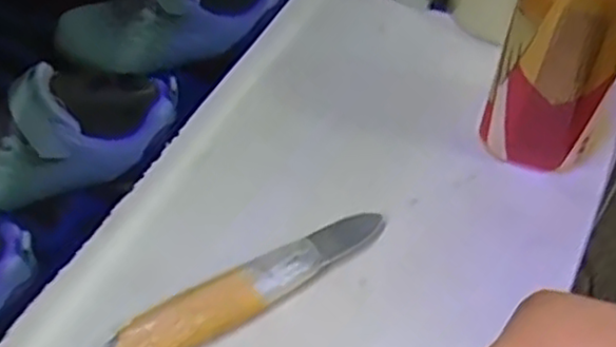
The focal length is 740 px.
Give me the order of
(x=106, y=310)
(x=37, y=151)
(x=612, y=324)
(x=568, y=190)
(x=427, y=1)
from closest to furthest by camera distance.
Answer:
(x=612, y=324) → (x=106, y=310) → (x=568, y=190) → (x=37, y=151) → (x=427, y=1)

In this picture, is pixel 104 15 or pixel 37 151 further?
pixel 104 15

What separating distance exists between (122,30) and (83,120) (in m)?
0.134

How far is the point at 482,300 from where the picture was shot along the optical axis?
1.371 ft

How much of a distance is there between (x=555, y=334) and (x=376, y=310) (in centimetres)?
20.4

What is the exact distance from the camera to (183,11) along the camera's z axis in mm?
592

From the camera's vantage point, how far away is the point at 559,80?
409 millimetres

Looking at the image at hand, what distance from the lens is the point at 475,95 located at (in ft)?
1.635

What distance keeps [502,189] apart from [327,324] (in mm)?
145

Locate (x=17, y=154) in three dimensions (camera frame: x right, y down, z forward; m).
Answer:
(-0.198, -0.013, 0.508)

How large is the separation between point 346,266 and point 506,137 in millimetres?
131

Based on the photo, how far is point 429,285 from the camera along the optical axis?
16.66 inches

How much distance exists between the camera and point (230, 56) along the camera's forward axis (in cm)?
60.9

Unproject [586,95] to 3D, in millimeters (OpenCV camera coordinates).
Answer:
(157, -44, 413)

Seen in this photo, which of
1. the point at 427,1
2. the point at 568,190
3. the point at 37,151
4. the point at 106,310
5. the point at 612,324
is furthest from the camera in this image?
the point at 427,1

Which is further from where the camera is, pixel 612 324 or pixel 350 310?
pixel 350 310

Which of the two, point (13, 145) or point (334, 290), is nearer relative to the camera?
point (334, 290)

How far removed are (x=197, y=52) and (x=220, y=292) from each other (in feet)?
0.904

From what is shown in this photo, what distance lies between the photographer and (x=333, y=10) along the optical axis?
1.841ft

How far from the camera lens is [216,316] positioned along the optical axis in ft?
1.270

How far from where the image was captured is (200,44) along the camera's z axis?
605 millimetres

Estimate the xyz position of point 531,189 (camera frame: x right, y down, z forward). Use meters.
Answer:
(0.140, 0.010, 0.458)

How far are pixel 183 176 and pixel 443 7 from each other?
246 mm
